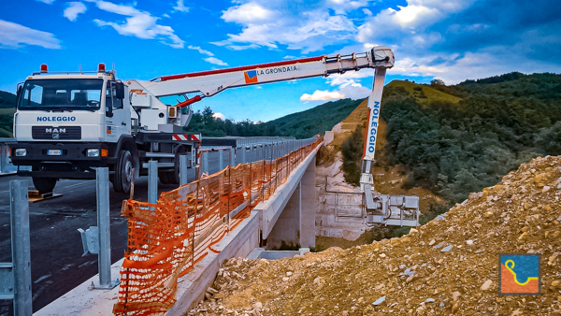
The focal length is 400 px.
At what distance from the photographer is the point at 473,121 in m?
54.6

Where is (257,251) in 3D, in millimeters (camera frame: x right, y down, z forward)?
(-448, 1840, 7734)

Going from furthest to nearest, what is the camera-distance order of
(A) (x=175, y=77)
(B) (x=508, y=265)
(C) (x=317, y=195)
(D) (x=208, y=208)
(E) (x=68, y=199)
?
(C) (x=317, y=195), (A) (x=175, y=77), (E) (x=68, y=199), (D) (x=208, y=208), (B) (x=508, y=265)

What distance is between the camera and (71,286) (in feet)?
15.8

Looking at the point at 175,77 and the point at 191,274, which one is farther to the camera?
the point at 175,77

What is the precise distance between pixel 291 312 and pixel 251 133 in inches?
2959

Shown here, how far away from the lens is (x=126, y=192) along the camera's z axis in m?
11.1

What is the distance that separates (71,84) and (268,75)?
742 centimetres

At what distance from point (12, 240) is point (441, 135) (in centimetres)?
5457

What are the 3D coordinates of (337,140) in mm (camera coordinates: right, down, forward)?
(8658, -2647, 60469)

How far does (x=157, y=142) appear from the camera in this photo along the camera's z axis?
1284cm

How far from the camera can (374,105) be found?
1909cm

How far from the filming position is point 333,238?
118 ft

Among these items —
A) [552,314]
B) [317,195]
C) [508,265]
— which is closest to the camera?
[552,314]

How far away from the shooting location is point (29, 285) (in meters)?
2.87

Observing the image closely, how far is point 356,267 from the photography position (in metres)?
4.68

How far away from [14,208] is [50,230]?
5461 mm

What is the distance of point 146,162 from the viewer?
41.8 ft

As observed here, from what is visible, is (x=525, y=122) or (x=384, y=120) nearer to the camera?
(x=525, y=122)

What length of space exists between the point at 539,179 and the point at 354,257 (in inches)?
94.6

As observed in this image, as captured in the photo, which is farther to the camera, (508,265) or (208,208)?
(208,208)

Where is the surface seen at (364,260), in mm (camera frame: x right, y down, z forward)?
(1027, 1256, 4848)

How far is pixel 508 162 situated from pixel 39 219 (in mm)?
31916
